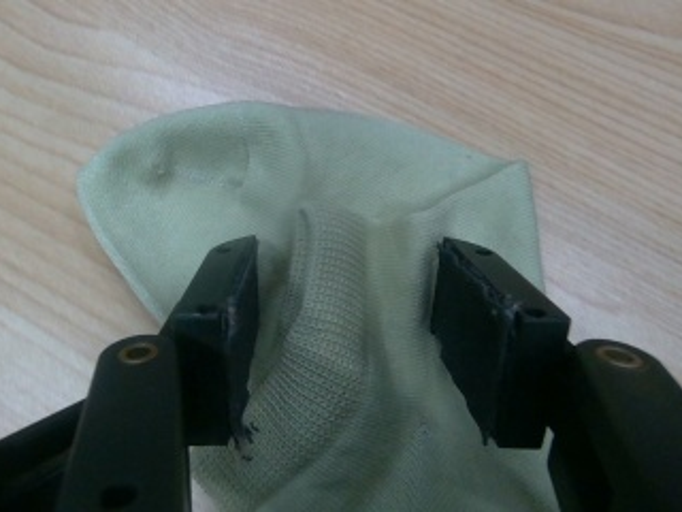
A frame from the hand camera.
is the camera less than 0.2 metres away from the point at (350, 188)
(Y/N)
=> Y
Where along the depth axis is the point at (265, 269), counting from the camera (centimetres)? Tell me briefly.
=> Measured from the camera, the point at (265, 269) is 9.7 centimetres away.
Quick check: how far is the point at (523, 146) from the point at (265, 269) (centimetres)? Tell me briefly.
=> The straight-line distance between the point at (523, 146) and the point at (265, 269) is 8.0 centimetres.
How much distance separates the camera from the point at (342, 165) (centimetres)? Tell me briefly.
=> Looking through the camera, the point at (342, 165) is about 10.4 centimetres away.
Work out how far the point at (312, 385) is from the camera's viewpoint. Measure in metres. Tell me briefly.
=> The z-distance from the camera to the point at (312, 385) is 0.087 metres.
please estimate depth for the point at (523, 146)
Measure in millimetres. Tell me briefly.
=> Seen from the camera, the point at (523, 146) lies at a depth of 130 millimetres.
